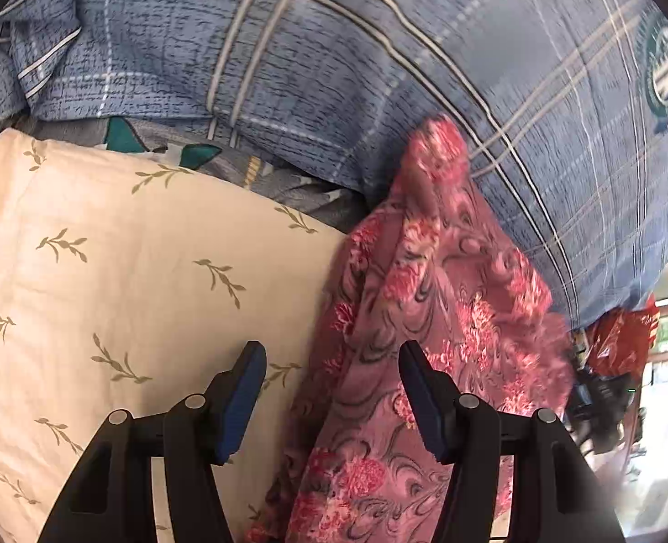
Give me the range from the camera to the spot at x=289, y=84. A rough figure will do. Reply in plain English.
The camera sees the spot at x=289, y=84 at a depth of 12 cm.
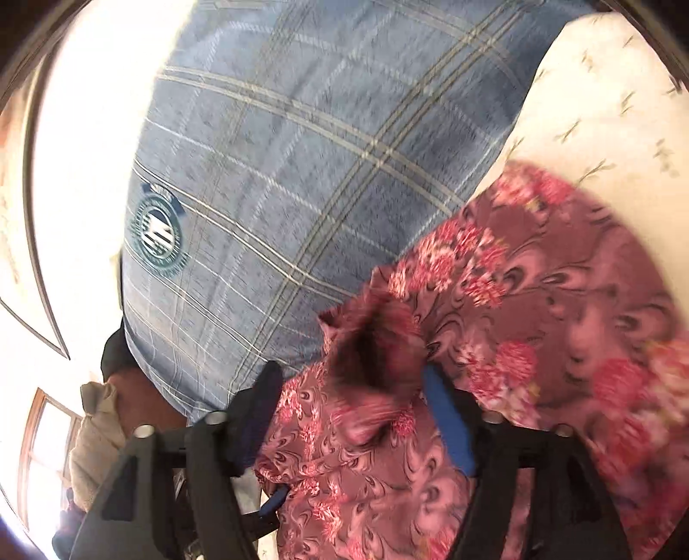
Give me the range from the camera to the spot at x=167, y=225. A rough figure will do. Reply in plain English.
The camera sees the spot at x=167, y=225 at a depth of 28 cm.
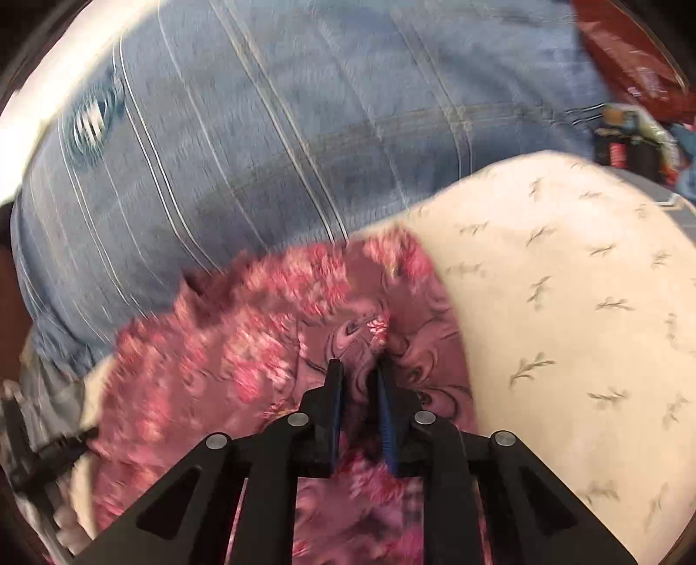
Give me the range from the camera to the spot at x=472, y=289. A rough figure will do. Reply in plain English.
The camera sees the spot at x=472, y=289 at a depth of 14 cm.
